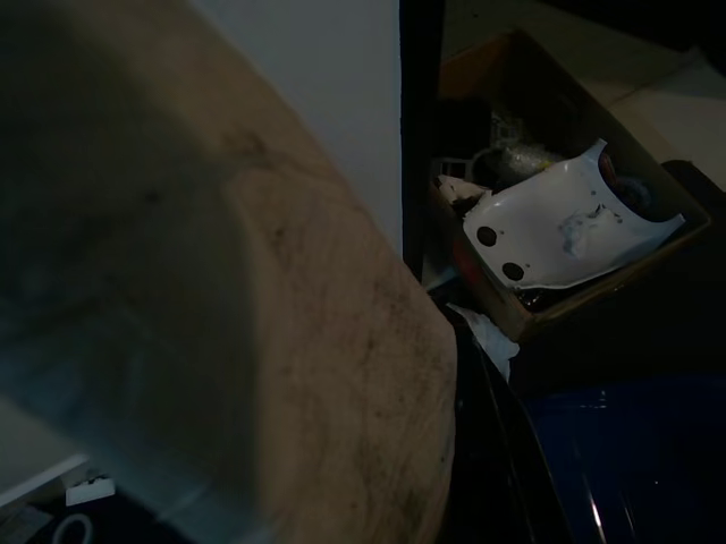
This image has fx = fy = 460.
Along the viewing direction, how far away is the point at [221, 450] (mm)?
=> 66 millimeters
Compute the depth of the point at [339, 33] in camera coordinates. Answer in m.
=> 0.27 meters
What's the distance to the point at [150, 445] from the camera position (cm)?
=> 6 centimeters
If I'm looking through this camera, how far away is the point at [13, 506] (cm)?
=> 72 centimeters
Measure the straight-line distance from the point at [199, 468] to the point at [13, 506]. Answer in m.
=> 0.91 meters
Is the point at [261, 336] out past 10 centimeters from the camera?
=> Nope
